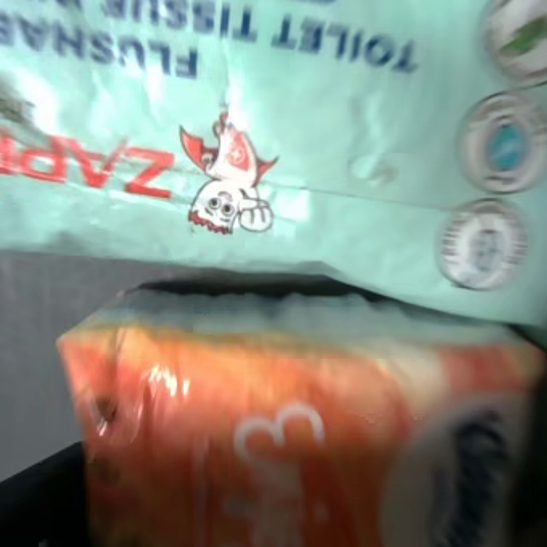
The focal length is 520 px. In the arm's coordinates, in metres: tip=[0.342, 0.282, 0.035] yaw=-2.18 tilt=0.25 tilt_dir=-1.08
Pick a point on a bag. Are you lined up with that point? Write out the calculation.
Bag: pixel (303, 422)
Spot straight below the gripper: (346, 473)
Gap right in the picture ≈ -0.009 m
Gap up in the picture ≈ 0.018 m
Picture right, in the arm's axes = (cos(yaw), sin(yaw)) = (cos(-2.18), sin(-2.18)) = (-0.572, -0.820)
Picture up, in the arm's axes = (-sin(yaw), cos(yaw)) = (0.820, -0.572)
Move = gap right * picture right + gap up * picture up = -0.009 * (-0.572, -0.820) + 0.018 * (0.820, -0.572) = (0.020, -0.003) m
Goal = tip + move = (0.342, 0.282) + (0.020, -0.003) = (0.362, 0.279) m
Length of the move = sqrt(0.020^2 + (-0.003)^2) = 0.02022 m
Lined up (within 0.02 m)? 0.02022 >= 0.02, so no
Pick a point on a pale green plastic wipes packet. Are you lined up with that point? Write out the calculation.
Pale green plastic wipes packet: pixel (406, 145)
Spot straight below the gripper: (346, 473)
Gap right in the picture ≈ 0.007 m
Gap up in the picture ≈ 0.057 m
Picture right, in the arm's axes = (cos(yaw), sin(yaw)) = (cos(-2.18), sin(-2.18)) = (-0.572, -0.820)
Picture up, in the arm's axes = (-sin(yaw), cos(yaw)) = (0.820, -0.572)
Move = gap right * picture right + gap up * picture up = 0.007 * (-0.572, -0.820) + 0.057 * (0.820, -0.572) = (0.043, -0.038) m
Goal = tip + move = (0.342, 0.282) + (0.043, -0.038) = (0.385, 0.244) m
Length of the move = sqrt(0.043^2 + (-0.038)^2) = 0.057 m
Lined up (within 0.02 m)? 0.057 >= 0.02, so no
